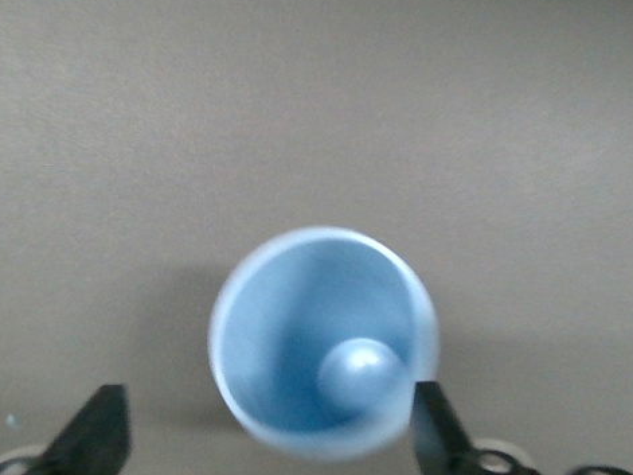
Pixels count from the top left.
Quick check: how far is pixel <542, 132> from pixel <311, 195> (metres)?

0.139 metres

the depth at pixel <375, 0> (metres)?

0.283 metres

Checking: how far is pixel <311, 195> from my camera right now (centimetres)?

27.9 centimetres

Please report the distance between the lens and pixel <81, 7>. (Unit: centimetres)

25.9 centimetres

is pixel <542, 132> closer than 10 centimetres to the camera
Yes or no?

No

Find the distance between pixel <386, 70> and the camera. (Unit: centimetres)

28.4 centimetres

